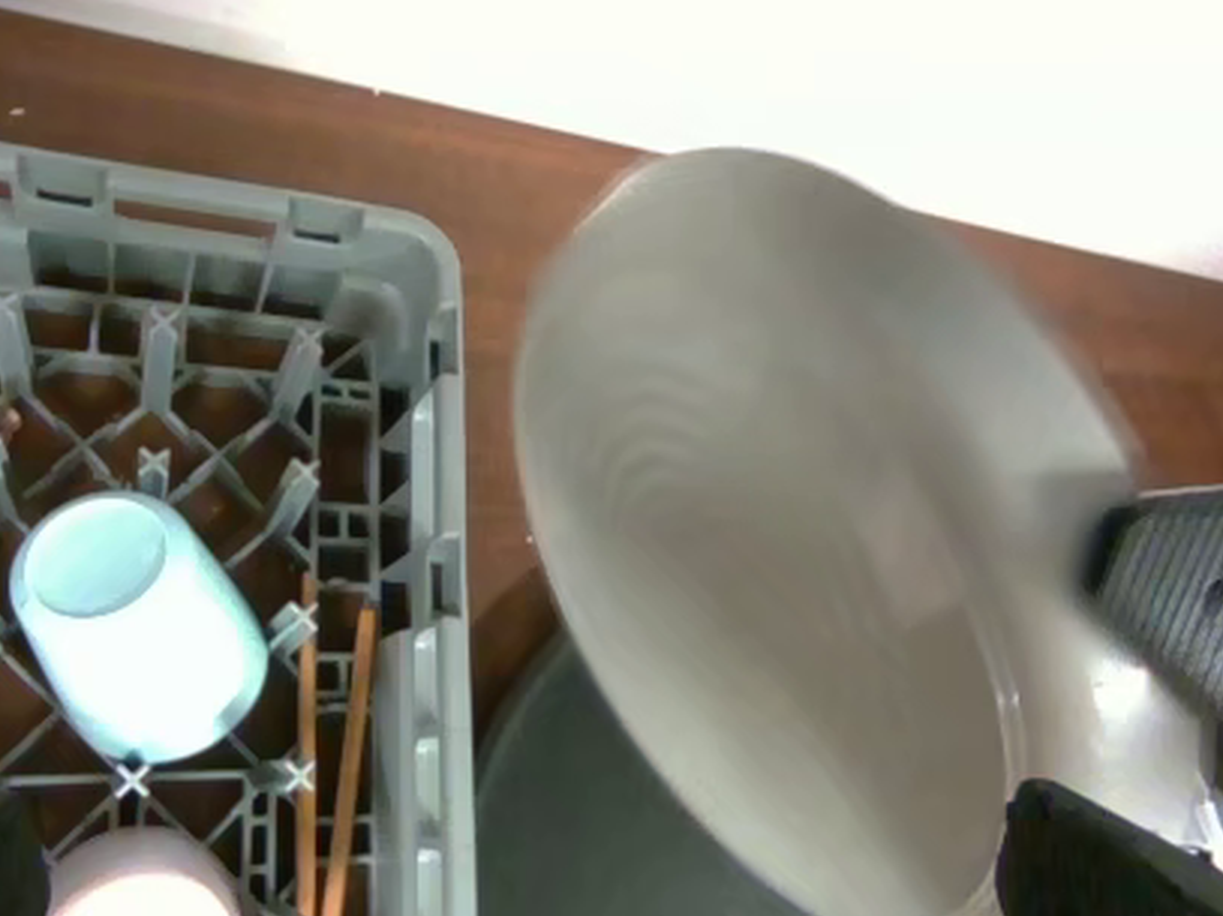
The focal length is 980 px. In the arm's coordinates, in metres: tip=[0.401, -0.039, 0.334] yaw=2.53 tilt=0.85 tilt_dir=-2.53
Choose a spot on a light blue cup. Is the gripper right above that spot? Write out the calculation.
Light blue cup: pixel (136, 617)
Going straight down, the gripper lands at: (221, 830)
Gap right in the image ≈ -0.041 m
Gap up in the image ≈ 0.063 m
Image right, in the arm's axes = (cos(yaw), sin(yaw)) = (cos(2.53), sin(2.53)) = (-0.819, 0.574)
Image up, in the arm's axes = (-sin(yaw), cos(yaw)) = (-0.574, -0.819)
Move = gap right × image right + gap up × image up = -0.041 × (-0.819, 0.574) + 0.063 × (-0.574, -0.819) = (-0.003, -0.075) m
Goal = tip + move = (0.401, -0.039) + (-0.003, -0.075) = (0.398, -0.114) m
Distance to move = √((-0.003)² + (-0.075)²) = 0.075 m
Lined up (within 0.02 m)? 0.075 ≥ 0.02, so no
